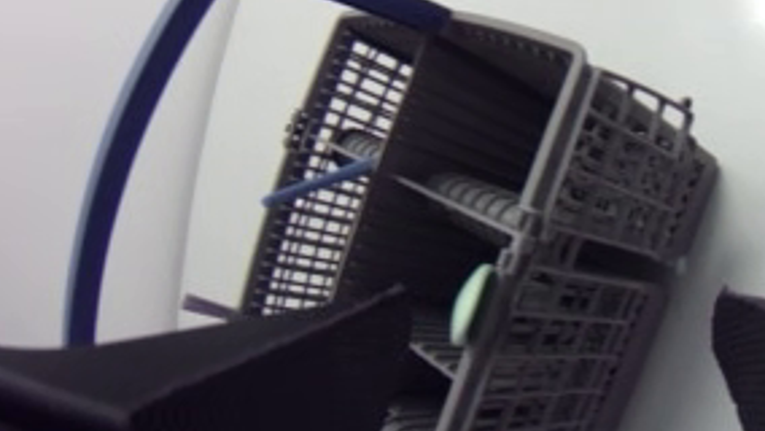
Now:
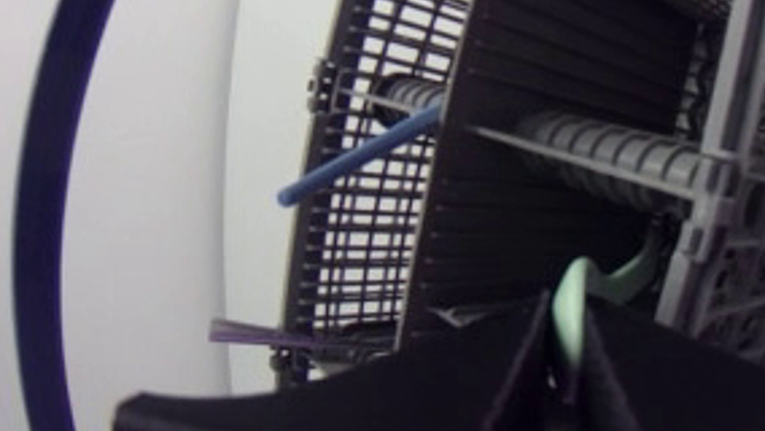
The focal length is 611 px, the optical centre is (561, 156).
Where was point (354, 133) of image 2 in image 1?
[314, 168]
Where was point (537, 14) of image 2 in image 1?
[452, 102]
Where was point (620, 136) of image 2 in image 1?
[493, 194]
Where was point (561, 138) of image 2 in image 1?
[454, 192]
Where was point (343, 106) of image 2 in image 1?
[309, 147]
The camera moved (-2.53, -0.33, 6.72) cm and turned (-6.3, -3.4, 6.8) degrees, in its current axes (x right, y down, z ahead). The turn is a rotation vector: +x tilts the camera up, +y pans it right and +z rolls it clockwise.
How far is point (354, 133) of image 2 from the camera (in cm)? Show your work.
Match in image 1: (314, 168)
Lens distortion: too large to triangulate
Depth ~ 21.2 cm
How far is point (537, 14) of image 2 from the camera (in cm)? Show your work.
Match in image 1: (452, 102)
Lens distortion: small
Corrected for the turn = (452, 102) rotated by (6.3, 3.4, -6.8) degrees = (478, 46)
Shift in x = 478 - 537 = -59 px
Pixels from centre = 478 - 561 = -83 px
Depth = (focal length * move right - pixels from centre * move ahead) / shift = (611 * (-2.53) - (-83) * 6.72) / (-59) = (-1545.83 - (-557.76)) / (-59) = -988.07 / (-59) = 16.7 cm
